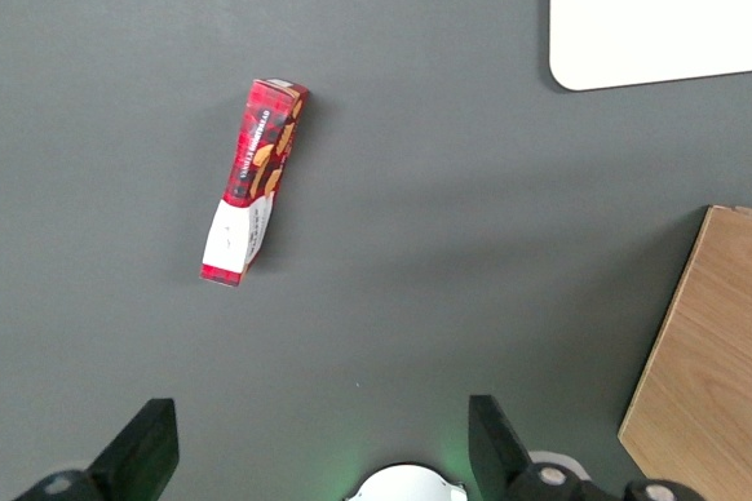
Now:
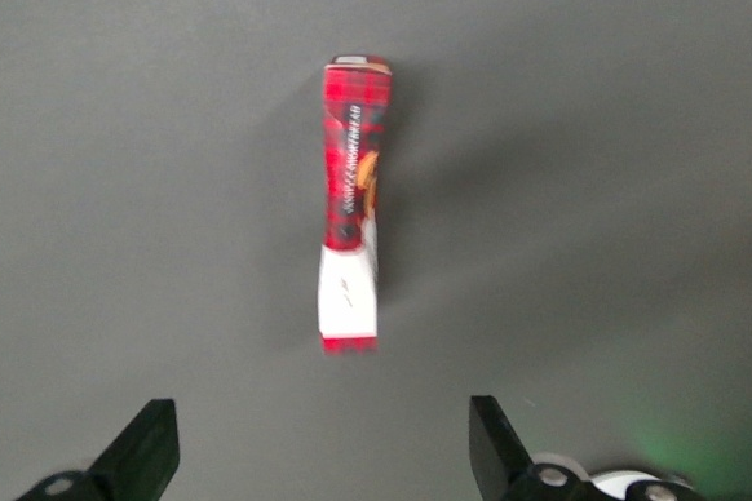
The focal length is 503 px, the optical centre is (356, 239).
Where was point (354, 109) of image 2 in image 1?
[266, 112]
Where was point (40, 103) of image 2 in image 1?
[56, 43]
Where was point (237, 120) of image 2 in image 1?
[194, 100]
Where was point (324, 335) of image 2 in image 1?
[205, 263]
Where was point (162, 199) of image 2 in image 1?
[122, 139]
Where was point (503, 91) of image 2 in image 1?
[386, 139]
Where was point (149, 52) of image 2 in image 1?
[147, 33]
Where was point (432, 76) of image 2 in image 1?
[339, 113]
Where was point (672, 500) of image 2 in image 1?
on the gripper
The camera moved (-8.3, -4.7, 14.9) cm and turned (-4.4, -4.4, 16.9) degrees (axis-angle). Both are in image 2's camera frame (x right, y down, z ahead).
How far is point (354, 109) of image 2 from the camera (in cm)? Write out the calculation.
Match in image 1: (266, 112)
Lens distortion: small
Corrected for the turn = (266, 112) rotated by (4.4, 4.4, -16.9) degrees = (265, 99)
Disparity in x = 265 - 354 = -89 px
Pixels from centre = 265 - 356 = -91 px
Depth = (focal length · move right - pixels from centre · move ahead) / disparity = (503 · (-8.3) - (-91) · 14.9) / (-89) = (-4174.9 - (-1355.9)) / (-89) = -2819 / (-89) = 31.7 cm
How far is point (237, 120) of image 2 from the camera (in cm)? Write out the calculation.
Match in image 1: (194, 100)
Lens distortion: small
Corrected for the turn = (194, 100) rotated by (4.4, 4.4, -16.9) degrees = (194, 110)
Disparity in x = 194 - 237 = -43 px
Pixels from centre = 194 - 356 = -162 px
Depth = (focal length · move right - pixels from centre · move ahead) / disparity = (503 · (-8.3) - (-162) · 14.9) / (-43) = (-4174.9 - (-2413.8)) / (-43) = -1761.1 / (-43) = 41.0 cm
